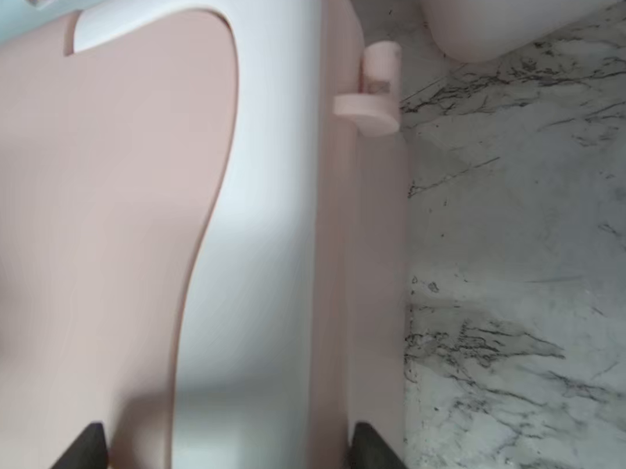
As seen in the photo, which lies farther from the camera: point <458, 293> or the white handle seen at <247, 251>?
Point <458, 293>.
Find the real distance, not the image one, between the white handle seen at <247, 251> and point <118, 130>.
Approx. 5.2 cm.
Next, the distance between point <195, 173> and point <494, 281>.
Approx. 16.8 cm.
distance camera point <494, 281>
Approx. 21.0 cm.
